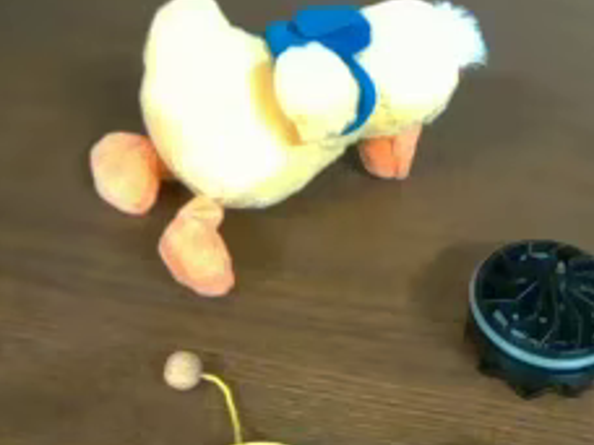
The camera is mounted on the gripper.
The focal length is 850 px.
Operator: Is the point at (530,209) nearer the camera than the point at (105,443), or is it the reverse? Reply in plain English.
Robot: That's the point at (105,443).
Operator: Tell me if the point at (128,310) is beyond 10 centimeters from the camera.
Robot: yes
Operator: How far is the point at (303,422) from where the picture was taken (centimeters)? Reply in plain English.
Robot: 26.2 centimeters.
Operator: Depth ordering question: the point at (590,24) in front of the point at (337,37) relative to the camera?
Robot: no
Operator: Could you check if the point at (84,206) is closer to the camera than 19 centimeters?
Robot: no
